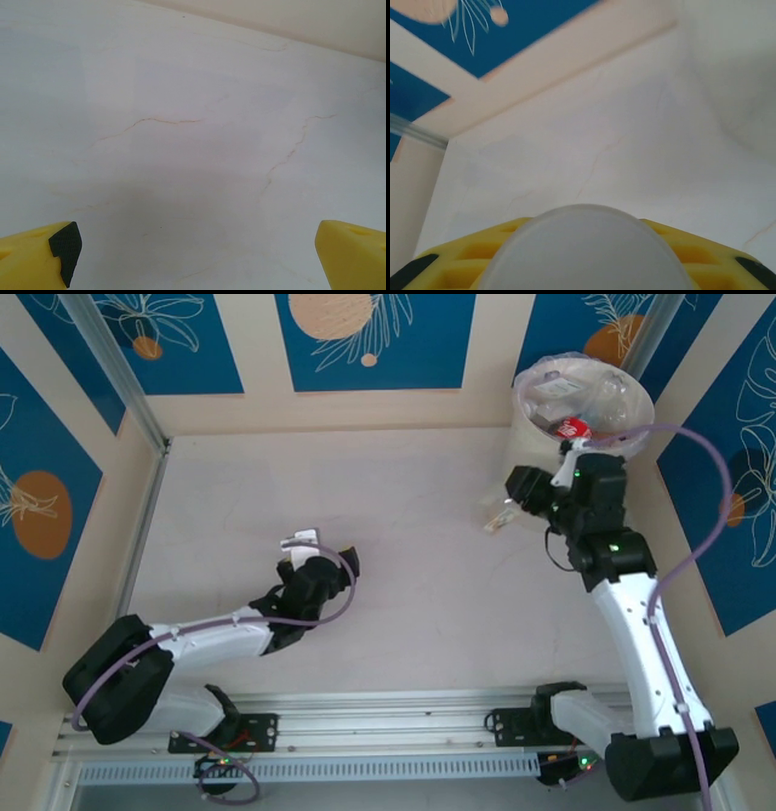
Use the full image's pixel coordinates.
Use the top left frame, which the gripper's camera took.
I'm wondering how far the pale tabletop at (193, 121) is from the spot at pixel (10, 270). Answer in centimetres. Answer: Best guess: 23.9 cm.
What's the as-the-crow-flies distance from the spot at pixel (182, 151) to the spot at pixel (16, 66)? Answer in centimetres. Answer: Somewhere around 22.1 cm.
What's the z-distance of the pale tabletop at (193, 121) from the camera? Answer in centimetres. Answer: Roughly 28.8 cm.
is the spot at pixel (10, 270) behind the spot at pixel (27, 41) depth-wise
Return a boolean. Answer: False
I want to know how far the spot at pixel (312, 112) is from the camera. Answer in centimetres. Answer: 35.7 cm or so.
Tell me the distance between the camera and the spot at pixel (16, 66). Answer in centimetres. Answer: Approximately 27.5 cm.
The spot at pixel (332, 15) or the spot at pixel (182, 151): which one is farther away from the camera? Answer: That would be the spot at pixel (332, 15).
What's the z-distance of the spot at pixel (254, 155) from the camera? Answer in centimetres. Answer: The depth is 27.9 cm.
